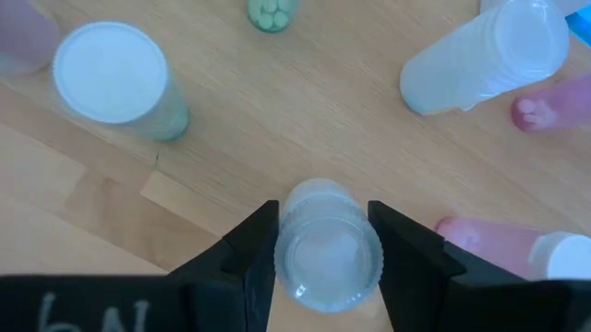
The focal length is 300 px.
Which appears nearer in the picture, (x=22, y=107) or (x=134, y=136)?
(x=134, y=136)

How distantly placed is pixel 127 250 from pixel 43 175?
0.309 feet

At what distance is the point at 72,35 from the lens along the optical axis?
0.073 m

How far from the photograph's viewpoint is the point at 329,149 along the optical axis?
5.86 inches

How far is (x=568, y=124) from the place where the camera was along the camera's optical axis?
16.0 cm

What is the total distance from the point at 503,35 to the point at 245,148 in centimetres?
11.1

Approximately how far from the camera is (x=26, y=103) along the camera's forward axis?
25.1 centimetres

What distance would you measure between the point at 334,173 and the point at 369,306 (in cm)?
21.7

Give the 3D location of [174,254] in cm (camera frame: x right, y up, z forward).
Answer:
(-10.8, -8.3, 26.9)

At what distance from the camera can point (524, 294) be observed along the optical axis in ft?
0.137

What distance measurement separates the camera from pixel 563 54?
0.346ft

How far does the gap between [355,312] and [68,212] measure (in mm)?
281

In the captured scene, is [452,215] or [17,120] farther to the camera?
[17,120]

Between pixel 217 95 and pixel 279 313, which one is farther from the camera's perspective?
pixel 279 313

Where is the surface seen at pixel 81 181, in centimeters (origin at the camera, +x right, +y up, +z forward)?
(-18.5, -1.5, 25.6)

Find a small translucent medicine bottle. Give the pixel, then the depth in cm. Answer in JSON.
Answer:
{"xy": [329, 254], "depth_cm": 8.3}

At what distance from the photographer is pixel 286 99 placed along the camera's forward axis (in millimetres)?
146

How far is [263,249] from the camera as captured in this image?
0.244ft
